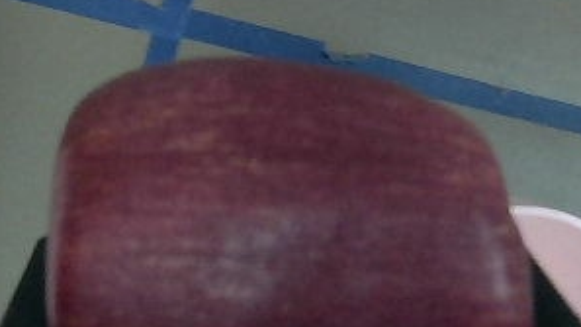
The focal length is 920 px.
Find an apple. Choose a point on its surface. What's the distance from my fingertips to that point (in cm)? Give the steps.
Where the fingertips would meet: pixel (275, 283), depth ≈ 15.9 cm
Apple: pixel (292, 288), depth ≈ 11.2 cm
Forward = object depth − fingertip depth = 11.2 − 15.9 = -4.7 cm
Right of the fingertips ≈ -0.1 cm
Down from the fingertips ≈ -1.1 cm
Straight-line distance = √(forward² + right² + down²) = √((-4.7)² + (-0.1)² + (-1.1)²) = 4.8 cm
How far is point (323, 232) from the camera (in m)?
0.114
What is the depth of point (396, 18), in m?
0.315
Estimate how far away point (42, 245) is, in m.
0.146
